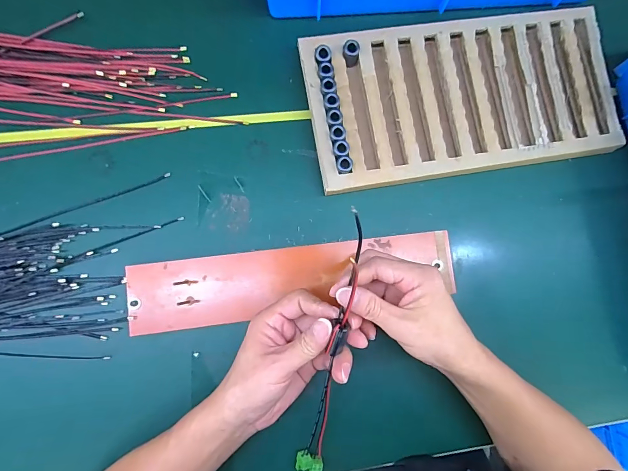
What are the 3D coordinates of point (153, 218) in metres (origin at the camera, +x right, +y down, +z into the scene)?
(-0.168, -0.018, 0.388)

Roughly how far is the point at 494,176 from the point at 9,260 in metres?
0.51

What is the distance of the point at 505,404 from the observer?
293 mm

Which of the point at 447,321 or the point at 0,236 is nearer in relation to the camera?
the point at 447,321

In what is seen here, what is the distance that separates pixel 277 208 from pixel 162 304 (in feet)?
0.50

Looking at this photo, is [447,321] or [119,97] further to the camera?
[119,97]

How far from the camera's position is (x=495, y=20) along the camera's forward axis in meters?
0.39

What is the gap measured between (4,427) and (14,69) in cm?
37.5

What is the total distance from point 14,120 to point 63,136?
58 millimetres

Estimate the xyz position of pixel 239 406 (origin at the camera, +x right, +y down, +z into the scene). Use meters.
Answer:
(-0.062, 0.147, 0.304)

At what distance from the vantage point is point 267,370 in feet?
0.98

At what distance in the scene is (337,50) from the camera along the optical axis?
387mm

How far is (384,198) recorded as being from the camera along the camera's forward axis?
0.39 meters

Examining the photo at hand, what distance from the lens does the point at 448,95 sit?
1.263 feet

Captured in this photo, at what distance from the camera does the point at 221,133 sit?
15.87 inches

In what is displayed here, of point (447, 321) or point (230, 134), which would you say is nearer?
point (447, 321)

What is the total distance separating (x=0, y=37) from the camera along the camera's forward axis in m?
0.40

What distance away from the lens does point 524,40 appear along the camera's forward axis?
0.38 metres

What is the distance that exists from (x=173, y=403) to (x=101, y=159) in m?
0.27

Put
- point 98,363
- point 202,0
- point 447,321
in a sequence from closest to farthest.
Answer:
1. point 447,321
2. point 98,363
3. point 202,0

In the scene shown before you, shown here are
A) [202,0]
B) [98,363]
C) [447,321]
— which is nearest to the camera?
[447,321]

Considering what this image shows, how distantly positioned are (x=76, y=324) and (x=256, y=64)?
33.8 centimetres

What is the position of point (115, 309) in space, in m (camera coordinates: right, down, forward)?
(-0.202, 0.076, 0.377)
